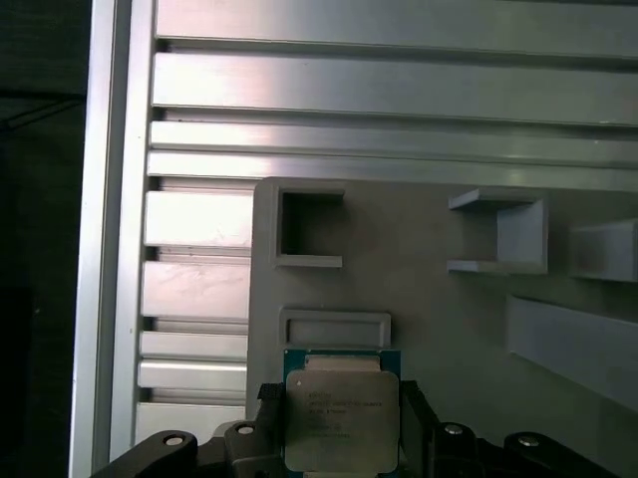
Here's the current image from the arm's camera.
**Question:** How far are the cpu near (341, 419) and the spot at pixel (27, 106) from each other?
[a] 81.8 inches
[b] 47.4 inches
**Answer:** [b] 47.4 inches

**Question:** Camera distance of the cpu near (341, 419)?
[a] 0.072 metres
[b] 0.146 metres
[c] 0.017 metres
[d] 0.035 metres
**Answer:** [b] 0.146 metres

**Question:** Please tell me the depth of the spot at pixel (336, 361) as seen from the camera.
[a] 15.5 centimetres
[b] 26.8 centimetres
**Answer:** [a] 15.5 centimetres

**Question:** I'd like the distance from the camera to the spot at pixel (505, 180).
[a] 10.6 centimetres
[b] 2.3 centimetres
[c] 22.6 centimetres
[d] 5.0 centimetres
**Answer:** [c] 22.6 centimetres

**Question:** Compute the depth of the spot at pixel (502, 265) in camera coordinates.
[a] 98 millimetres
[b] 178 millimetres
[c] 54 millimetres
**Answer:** [b] 178 millimetres

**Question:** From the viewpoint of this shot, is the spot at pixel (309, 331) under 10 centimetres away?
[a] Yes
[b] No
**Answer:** [b] No

